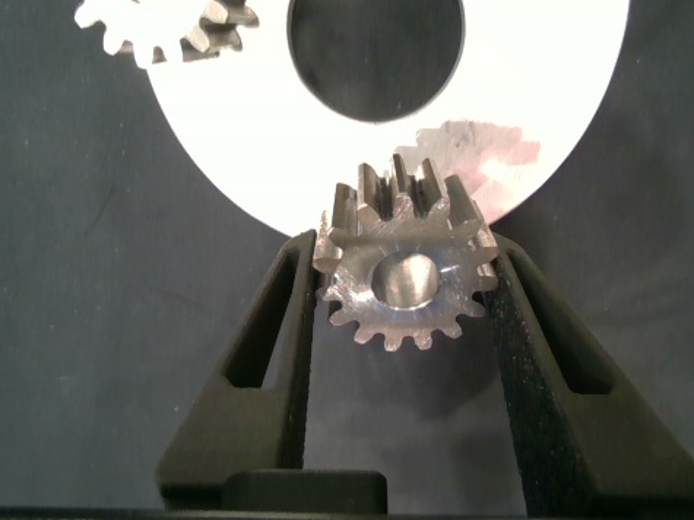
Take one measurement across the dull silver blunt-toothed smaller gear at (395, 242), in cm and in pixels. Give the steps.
True size ≈ 4.4 cm
Endpoints: (361, 165), (434, 329)
Apparent size = √((434 - 361)² + (329 - 165)²) = 180 px
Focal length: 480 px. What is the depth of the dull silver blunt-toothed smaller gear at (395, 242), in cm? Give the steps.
Distance from the camera = focal length × true size / apparent size = 480 × 4.4 / 180 = 11.7 cm
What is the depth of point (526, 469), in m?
0.09
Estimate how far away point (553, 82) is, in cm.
13.8
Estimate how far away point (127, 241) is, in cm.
17.5
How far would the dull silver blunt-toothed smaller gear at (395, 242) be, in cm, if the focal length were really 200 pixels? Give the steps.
Distance from the camera = focal length × true size / apparent size = 200 × 4.4 / 180 = 4.9 cm
